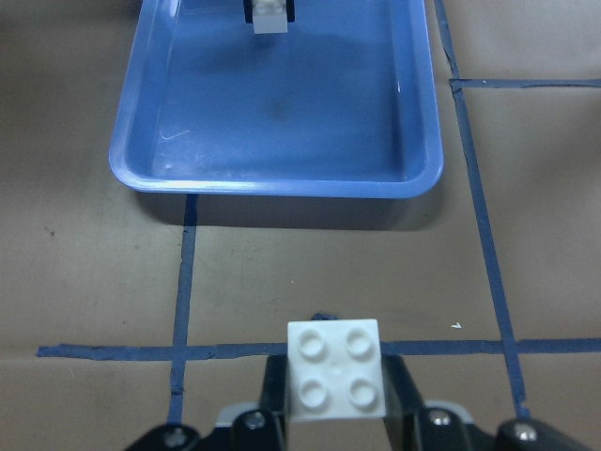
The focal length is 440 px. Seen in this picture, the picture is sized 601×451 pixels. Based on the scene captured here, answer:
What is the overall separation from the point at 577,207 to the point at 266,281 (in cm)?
26.4

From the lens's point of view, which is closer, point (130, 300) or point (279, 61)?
point (130, 300)

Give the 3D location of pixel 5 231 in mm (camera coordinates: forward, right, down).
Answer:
(350, -239, 5)

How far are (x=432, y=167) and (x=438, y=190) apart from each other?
36 mm

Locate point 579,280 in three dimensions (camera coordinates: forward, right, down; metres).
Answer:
(0.336, 0.214, 0.042)

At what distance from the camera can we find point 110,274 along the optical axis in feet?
1.10

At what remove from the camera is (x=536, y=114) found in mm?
399

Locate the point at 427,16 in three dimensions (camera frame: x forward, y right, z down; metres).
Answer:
(0.449, 0.129, -0.215)

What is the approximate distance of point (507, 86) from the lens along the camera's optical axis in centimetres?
41.2

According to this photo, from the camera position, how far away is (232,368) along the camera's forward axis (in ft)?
1.01

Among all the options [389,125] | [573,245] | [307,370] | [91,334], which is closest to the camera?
[307,370]

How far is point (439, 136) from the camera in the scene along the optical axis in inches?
13.73

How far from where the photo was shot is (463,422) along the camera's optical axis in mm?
112

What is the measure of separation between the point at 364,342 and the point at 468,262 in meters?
0.22

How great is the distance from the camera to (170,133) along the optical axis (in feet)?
1.27

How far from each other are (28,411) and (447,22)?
0.50 metres

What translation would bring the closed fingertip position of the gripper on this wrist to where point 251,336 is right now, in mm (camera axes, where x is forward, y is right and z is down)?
(158, -49, 23)

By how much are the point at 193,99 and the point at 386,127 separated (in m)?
0.18

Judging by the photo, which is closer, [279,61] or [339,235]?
[339,235]

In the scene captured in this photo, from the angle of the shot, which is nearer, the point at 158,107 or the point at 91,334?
the point at 91,334

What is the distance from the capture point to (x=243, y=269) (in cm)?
33.8

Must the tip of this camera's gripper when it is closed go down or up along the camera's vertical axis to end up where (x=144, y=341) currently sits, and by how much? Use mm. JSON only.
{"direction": "down", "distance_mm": 26}

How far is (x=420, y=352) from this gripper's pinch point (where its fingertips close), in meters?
0.17

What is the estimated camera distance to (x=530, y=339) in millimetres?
318

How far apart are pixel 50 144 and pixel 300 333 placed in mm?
338

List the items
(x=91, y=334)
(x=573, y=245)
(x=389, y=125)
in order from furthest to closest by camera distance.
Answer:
(x=389, y=125), (x=573, y=245), (x=91, y=334)

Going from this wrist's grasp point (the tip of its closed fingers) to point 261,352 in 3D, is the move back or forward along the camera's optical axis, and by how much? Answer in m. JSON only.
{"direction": "forward", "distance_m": 0.154}
